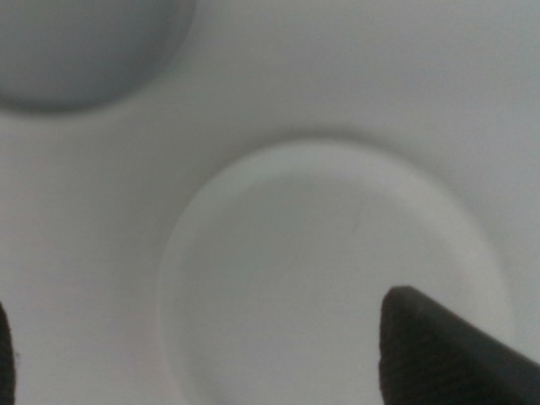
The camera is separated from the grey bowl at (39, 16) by 38.9 cm.
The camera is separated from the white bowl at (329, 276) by 34.6 cm.
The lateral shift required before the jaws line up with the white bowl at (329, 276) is 8.1 cm to the right.
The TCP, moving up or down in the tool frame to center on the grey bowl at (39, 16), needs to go 3.3 cm up.
